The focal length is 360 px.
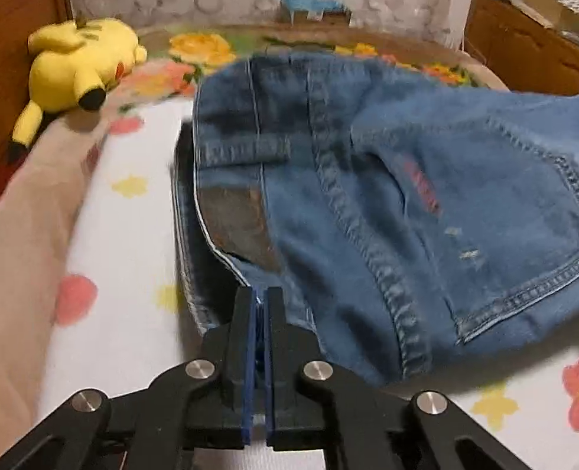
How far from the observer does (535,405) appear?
0.480 ft

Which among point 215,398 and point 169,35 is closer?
point 215,398

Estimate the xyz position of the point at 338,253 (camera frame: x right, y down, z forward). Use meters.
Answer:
(0.024, 0.009, 0.175)

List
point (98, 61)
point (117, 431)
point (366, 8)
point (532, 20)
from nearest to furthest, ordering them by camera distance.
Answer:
point (117, 431) → point (98, 61) → point (532, 20) → point (366, 8)

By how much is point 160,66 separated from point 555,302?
0.979m

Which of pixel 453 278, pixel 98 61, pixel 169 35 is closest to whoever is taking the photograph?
pixel 453 278

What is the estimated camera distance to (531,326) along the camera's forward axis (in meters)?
0.147

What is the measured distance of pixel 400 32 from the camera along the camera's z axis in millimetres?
1758

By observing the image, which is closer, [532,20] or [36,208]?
[36,208]

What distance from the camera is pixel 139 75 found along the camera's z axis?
810mm

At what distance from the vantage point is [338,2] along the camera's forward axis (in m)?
1.611

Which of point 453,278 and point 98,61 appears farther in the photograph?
point 98,61

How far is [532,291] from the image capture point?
0.156 m

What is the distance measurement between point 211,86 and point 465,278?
17.8 centimetres

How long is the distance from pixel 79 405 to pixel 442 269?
0.518 feet

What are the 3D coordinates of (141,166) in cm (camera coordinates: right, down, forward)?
(-10.1, -4.6, 23.4)

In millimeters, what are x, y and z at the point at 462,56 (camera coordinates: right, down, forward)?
(723, -704, 1254)

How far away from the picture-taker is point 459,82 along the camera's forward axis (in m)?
1.051

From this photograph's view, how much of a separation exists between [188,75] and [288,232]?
31.78 inches

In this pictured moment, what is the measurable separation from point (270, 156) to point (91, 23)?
0.918m

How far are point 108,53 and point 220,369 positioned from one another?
84.3cm

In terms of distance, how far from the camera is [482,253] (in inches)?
6.79

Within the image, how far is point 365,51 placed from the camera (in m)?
1.091
